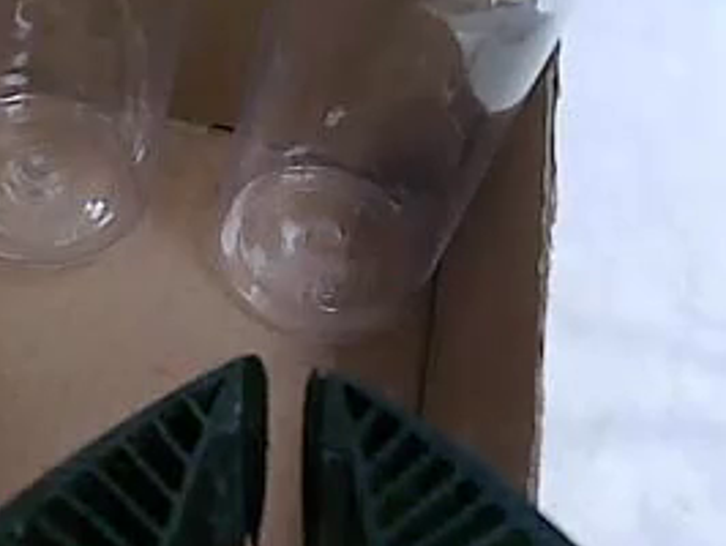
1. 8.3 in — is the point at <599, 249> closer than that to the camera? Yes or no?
no
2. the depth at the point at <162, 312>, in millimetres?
234 mm
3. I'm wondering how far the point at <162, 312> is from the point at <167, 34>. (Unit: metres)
0.058 m
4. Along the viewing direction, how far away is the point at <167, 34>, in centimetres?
20.1 cm
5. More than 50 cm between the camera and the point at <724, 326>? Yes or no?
no
